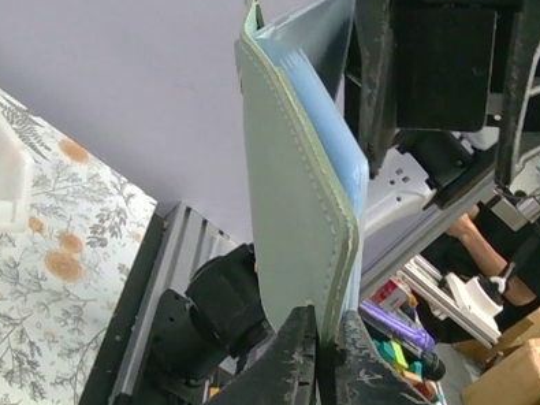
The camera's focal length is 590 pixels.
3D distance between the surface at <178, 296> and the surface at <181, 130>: 0.256 m
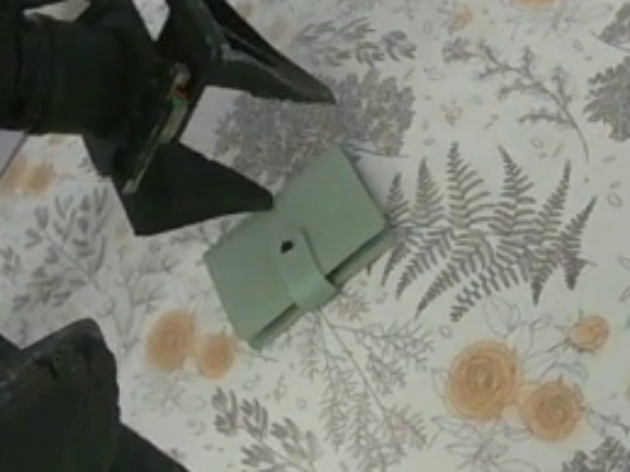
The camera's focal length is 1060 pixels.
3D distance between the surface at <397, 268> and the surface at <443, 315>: 0.042 m
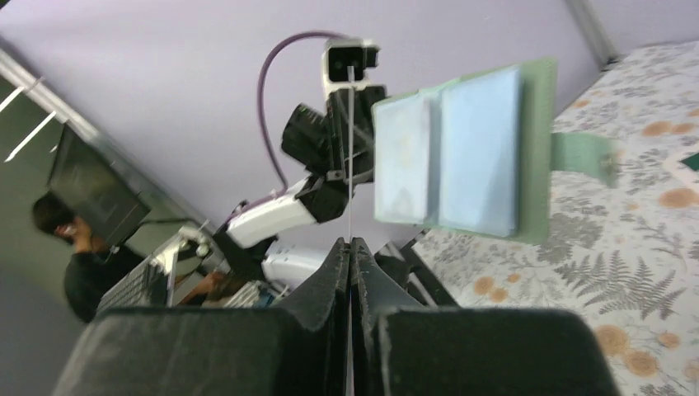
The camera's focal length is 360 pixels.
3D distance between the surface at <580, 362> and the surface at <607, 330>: 0.521 m
